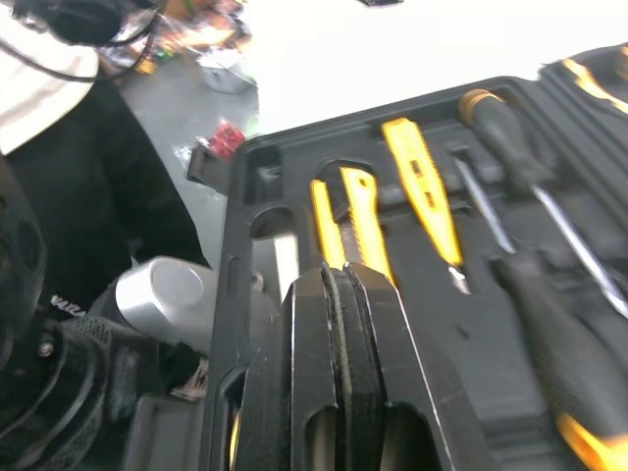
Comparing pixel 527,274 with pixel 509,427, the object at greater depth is pixel 527,274.
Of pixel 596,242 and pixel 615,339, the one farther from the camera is pixel 596,242.
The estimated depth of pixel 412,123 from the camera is two hundred thirty-eight millimetres.
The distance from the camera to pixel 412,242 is one hundred eighty-six millimetres.
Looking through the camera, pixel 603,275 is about one hundred fifty-five millimetres away.
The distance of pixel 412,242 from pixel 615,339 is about eighty-six millimetres.
